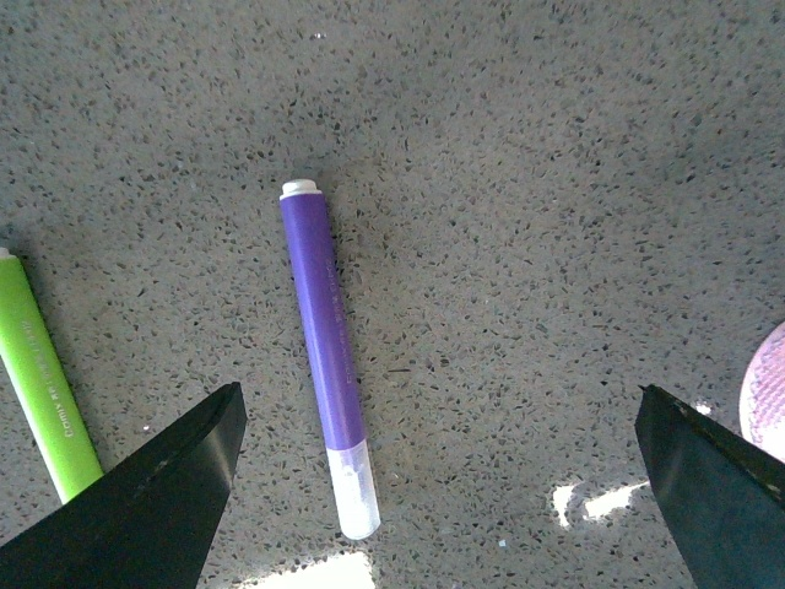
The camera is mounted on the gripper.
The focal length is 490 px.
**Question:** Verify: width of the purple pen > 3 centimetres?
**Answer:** no

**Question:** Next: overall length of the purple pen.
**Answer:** 12.9 centimetres

